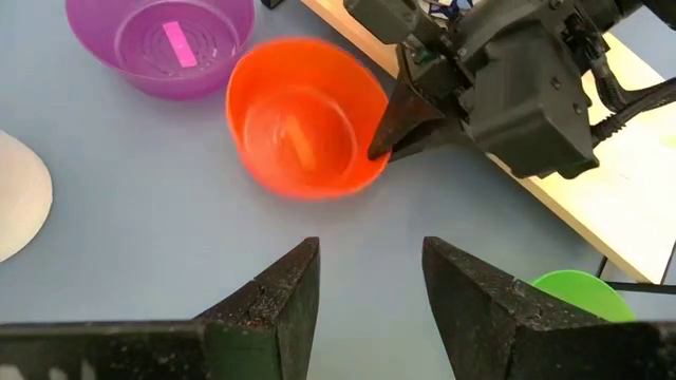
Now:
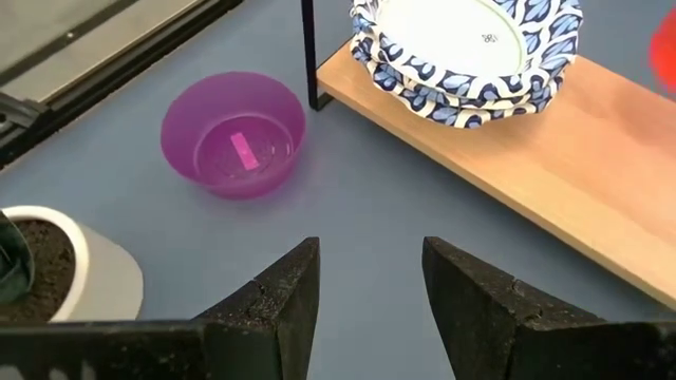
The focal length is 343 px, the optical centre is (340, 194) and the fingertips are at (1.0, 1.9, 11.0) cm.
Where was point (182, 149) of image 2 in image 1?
[99, 27]
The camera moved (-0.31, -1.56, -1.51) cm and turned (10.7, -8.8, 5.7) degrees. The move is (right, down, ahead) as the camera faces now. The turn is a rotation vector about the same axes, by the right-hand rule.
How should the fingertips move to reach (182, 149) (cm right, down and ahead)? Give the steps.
In image 1: (99, 27)
Lens distortion: small
Corrected for the turn = (99, 27) rotated by (-10.7, 8.8, -5.7) degrees = (172, 129)
Shift in y = 129 - 149 = -20 px
Pixels from centre = 129 - 194 = -65 px
Depth = (focal length · move down - pixels from centre · move ahead) / shift = (343 · (-1.56) - (-65) · (-1.51)) / (-20) = (-535.08 - 98.15) / (-20) = -633.23 / (-20) = 31.7 cm
Right of the camera ≈ -14.7 cm
Down from the camera ≈ -4.2 cm
From the fingertips = (right, down, depth) - fingertips = (-14.7, -4.2, 31.7) - (1.0, 1.9, 11.0) = (-15.7, -6.1, 20.7) cm
Between the fingers? no
